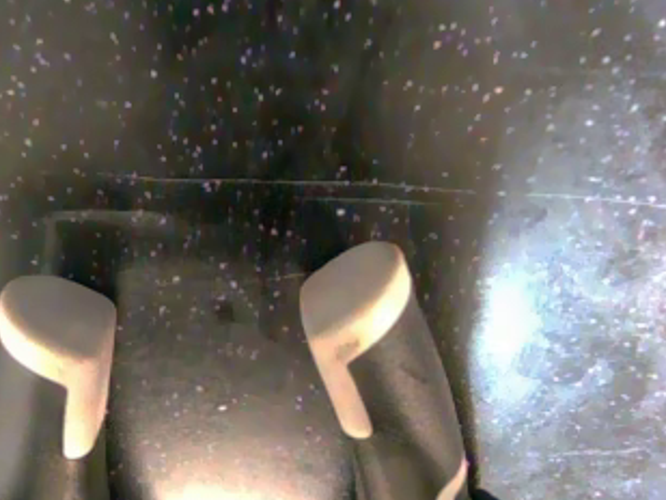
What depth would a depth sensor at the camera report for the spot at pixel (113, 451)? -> The spot at pixel (113, 451) sits about 88 mm away.
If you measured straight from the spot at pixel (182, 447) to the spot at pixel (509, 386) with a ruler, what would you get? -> approx 44 mm
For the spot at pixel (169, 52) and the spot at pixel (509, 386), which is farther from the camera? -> My answer is the spot at pixel (509, 386).
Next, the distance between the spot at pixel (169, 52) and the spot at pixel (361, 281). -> 33 mm
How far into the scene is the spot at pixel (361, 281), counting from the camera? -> Its depth is about 79 mm.
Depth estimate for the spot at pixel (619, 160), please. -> That's 87 mm.
